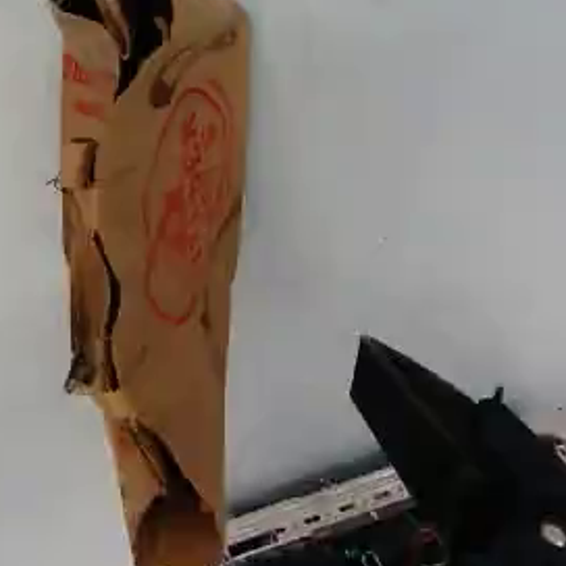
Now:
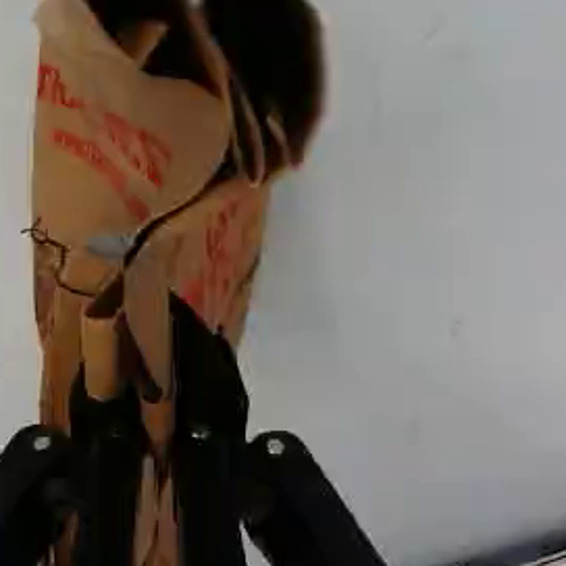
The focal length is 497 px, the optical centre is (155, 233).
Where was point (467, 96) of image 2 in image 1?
[388, 37]
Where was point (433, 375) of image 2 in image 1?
[367, 283]
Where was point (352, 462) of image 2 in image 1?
[300, 362]
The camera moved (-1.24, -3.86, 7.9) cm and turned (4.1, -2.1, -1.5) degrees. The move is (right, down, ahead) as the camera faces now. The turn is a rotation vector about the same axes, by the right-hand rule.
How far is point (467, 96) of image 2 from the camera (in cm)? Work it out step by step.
Same point in image 1: (388, 37)
Lens distortion: small
With the camera's turn undone = (388, 37) rotated by (-4.1, 2.1, 1.5) degrees = (409, 80)
Disparity in x = 409 − 467 = -58 px
Pixels from centre = 409 − 155 = 254 px
Depth = (focal length × move right − pixels from centre × move ahead) / disparity = (497 × (-1.24) − 254 × 7.9) / (-58) = (-616.28 − 2006.6) / (-58) = -2622.88 / (-58) = 45.2 cm
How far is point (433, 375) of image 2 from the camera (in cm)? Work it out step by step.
Same point in image 1: (367, 283)
Lens distortion: small
With the camera's turn undone = (367, 283) rotated by (-4.1, 2.1, 1.5) degrees = (389, 326)
Disparity in y = 326 − 375 = -49 px
Pixels from centre = 326 − 233 = 93 px
Depth = (focal length × move down − pixels from centre × move ahead) / disparity = (497 × (-3.86) − 93 × 7.9) / (-49) = (-1918.42 − 734.7) / (-49) = -2653.12 / (-49) = 54.1 cm
